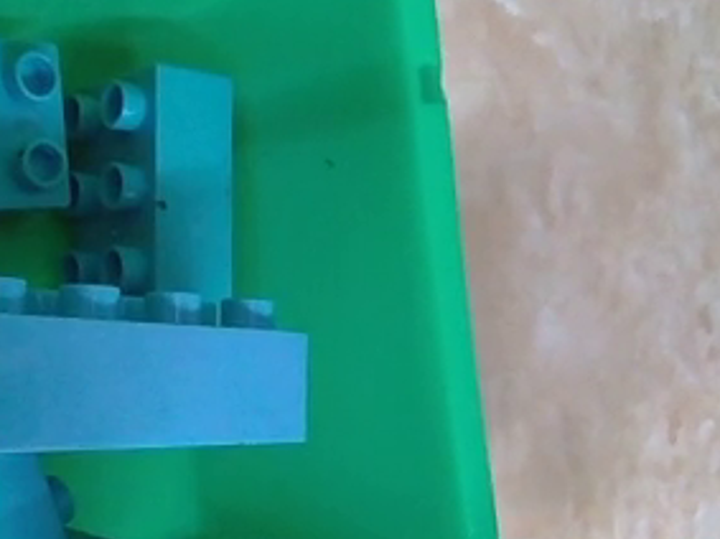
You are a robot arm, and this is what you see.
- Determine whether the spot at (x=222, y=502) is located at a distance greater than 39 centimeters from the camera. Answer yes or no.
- no
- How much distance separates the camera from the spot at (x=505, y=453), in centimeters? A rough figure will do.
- roughly 32 centimeters
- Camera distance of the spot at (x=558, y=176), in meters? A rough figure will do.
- roughly 0.35 meters
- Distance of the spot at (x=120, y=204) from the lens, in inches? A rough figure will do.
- roughly 7 inches
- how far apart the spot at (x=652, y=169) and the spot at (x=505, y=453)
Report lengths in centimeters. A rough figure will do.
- roughly 14 centimeters
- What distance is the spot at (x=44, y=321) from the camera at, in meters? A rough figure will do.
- roughly 0.14 meters
